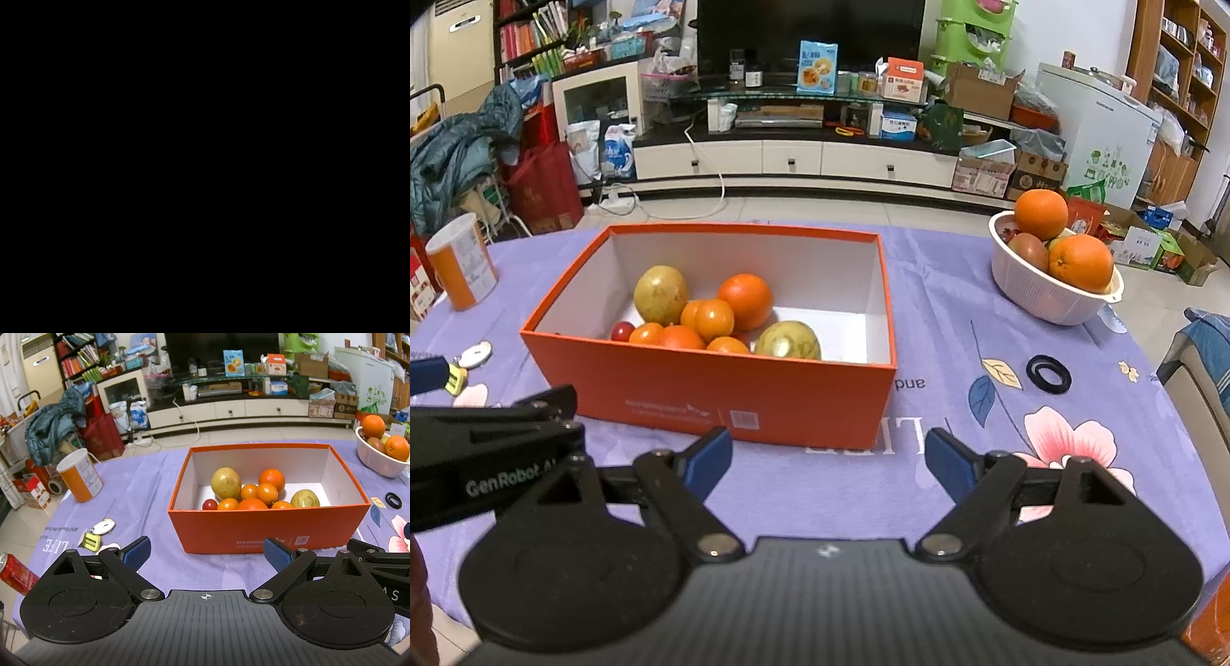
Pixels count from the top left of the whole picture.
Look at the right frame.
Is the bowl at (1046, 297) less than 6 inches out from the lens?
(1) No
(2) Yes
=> 1
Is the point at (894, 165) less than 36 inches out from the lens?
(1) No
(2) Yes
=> 1
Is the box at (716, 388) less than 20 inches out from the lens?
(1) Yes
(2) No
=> 1
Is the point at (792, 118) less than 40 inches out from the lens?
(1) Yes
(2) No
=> 2
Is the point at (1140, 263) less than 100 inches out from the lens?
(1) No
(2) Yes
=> 2
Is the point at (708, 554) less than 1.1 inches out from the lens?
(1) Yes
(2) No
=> 2
